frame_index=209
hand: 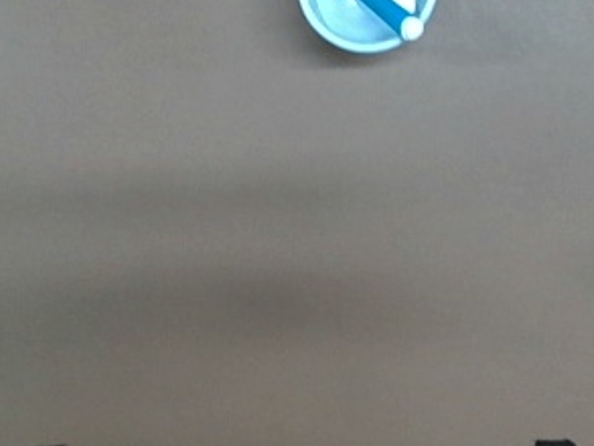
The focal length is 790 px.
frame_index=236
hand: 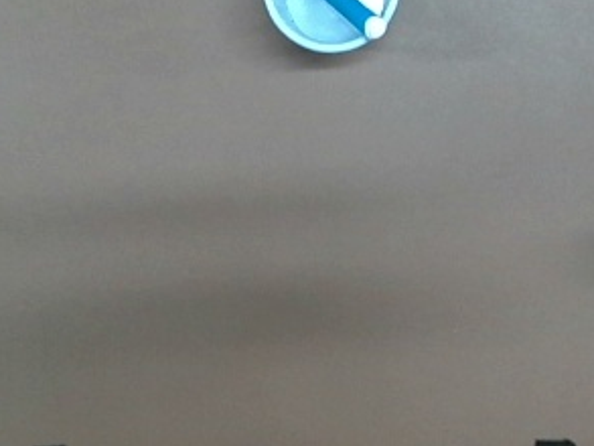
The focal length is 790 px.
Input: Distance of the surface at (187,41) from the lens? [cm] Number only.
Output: 61.1
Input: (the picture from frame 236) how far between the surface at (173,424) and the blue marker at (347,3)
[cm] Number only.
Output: 37.2
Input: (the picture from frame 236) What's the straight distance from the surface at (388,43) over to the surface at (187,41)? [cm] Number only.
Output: 15.6
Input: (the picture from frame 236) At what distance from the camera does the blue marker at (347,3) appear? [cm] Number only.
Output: 53.6
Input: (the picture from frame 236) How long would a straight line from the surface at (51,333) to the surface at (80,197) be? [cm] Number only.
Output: 11.7
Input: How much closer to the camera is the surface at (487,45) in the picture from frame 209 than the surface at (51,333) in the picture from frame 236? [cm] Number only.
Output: 9.5
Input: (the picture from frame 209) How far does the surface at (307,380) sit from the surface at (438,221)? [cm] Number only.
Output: 16.6
